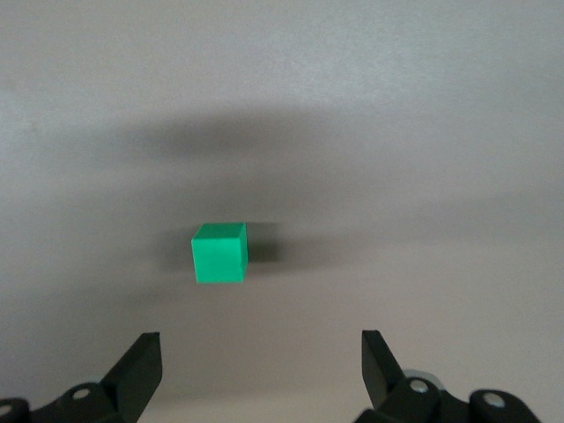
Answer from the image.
Estimate depth: the point at column 216, row 280. Use cm. Tell me briefly.
About 25.2 centimetres from the camera.
Need depth of the green cube seen at column 219, row 252 from the camera. Use cm. Answer in a sentence.
The camera is 24.4 centimetres from the green cube seen at column 219, row 252.
I want to know how far the point at column 113, row 303 is from the camera. Use cm. Answer in a sentence.
That's 30.0 centimetres.
So how far is the point at column 113, row 303 from the green cube seen at column 219, row 252? Use cm. Tell me briefly.
Around 13.0 centimetres.
